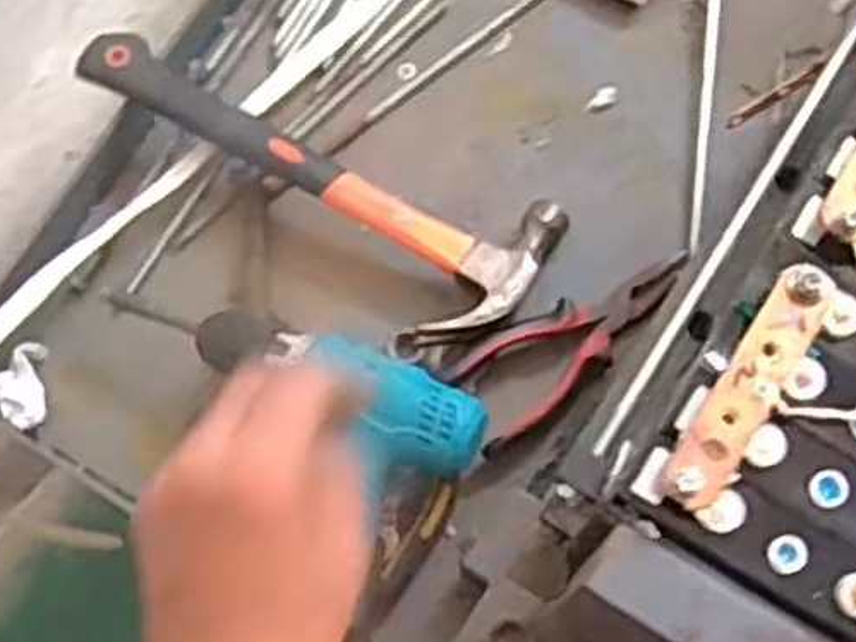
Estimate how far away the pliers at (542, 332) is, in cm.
75.7
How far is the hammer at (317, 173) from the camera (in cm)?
77.2
